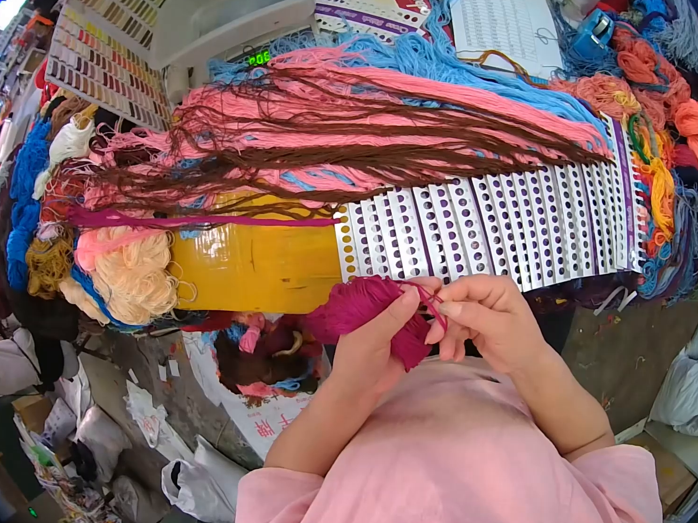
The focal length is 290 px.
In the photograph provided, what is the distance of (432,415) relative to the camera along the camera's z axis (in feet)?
0.836

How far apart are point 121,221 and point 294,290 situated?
0.296 m

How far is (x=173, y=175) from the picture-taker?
0.371 meters

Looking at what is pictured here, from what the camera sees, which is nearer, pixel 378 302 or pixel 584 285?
pixel 378 302

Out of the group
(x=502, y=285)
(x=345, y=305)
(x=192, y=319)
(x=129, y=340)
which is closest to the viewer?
(x=502, y=285)

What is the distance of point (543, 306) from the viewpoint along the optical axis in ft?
1.142

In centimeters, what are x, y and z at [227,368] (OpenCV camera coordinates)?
(-42.8, 37.2, 89.8)

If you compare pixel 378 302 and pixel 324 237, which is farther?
pixel 324 237

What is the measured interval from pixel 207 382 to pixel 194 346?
17.0 cm

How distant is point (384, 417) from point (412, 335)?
0.116 meters

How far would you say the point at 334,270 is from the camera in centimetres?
40.1

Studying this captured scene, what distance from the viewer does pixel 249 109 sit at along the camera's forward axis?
338 mm

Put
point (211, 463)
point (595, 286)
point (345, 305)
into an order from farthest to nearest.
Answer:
point (211, 463)
point (595, 286)
point (345, 305)

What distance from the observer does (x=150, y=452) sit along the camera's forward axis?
3.948ft

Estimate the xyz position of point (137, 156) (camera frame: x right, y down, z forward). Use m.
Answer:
(-0.321, -0.158, 0.330)

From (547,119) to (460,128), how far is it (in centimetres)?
12.3

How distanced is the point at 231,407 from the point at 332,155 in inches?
46.56

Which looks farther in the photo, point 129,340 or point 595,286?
point 129,340

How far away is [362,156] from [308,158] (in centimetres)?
7.1

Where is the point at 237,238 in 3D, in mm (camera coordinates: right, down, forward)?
(-168, -34, 414)

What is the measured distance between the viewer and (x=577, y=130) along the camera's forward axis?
25.7 centimetres

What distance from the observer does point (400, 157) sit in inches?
12.73

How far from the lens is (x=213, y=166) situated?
376mm
